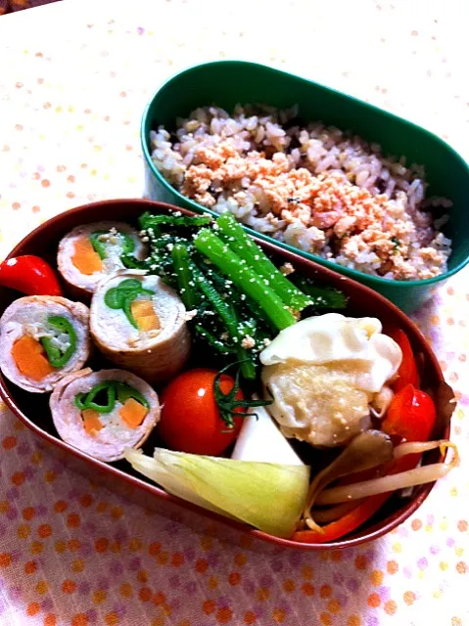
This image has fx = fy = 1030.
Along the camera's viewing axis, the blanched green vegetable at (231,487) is 32 centimeters out.
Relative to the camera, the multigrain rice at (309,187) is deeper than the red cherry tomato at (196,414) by 6 centimeters.
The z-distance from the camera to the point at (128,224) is 37 centimeters.
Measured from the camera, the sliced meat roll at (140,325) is 34 centimeters away.
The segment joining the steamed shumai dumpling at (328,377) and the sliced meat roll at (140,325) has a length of 6 centimeters.
